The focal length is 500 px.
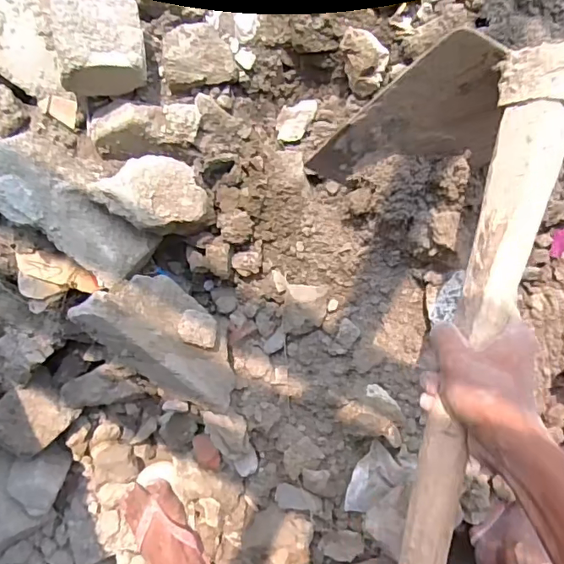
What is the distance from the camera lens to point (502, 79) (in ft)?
1.439

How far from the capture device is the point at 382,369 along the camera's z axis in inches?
27.37

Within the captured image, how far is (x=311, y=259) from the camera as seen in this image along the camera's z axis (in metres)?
0.682

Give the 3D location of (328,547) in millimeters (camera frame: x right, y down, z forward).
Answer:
(68, 391, 741)

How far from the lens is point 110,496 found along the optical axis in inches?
32.69

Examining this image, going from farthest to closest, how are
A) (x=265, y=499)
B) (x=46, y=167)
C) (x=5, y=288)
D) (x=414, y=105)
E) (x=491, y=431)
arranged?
(x=265, y=499), (x=5, y=288), (x=46, y=167), (x=414, y=105), (x=491, y=431)

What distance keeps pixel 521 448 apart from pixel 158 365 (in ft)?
1.359

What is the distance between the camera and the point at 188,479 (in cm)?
75.3

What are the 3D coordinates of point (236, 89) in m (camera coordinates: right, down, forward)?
(-0.058, -0.249, 0.648)

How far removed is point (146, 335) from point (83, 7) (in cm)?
37.6

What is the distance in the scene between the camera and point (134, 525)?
0.802 m

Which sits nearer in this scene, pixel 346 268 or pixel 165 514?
pixel 346 268

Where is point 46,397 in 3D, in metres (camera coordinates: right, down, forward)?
(-0.358, 0.175, 0.764)

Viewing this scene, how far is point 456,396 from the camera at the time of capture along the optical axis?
1.228ft

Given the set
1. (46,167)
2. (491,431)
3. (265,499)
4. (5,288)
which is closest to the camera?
(491,431)

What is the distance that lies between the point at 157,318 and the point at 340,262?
249mm

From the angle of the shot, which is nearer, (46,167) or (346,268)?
(46,167)

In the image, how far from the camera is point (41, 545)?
2.856ft

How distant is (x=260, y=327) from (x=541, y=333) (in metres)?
0.374

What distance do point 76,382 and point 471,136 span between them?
0.639m

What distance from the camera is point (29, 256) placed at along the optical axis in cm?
64.9

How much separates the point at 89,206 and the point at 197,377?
9.73 inches

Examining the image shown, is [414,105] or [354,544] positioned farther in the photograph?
[354,544]
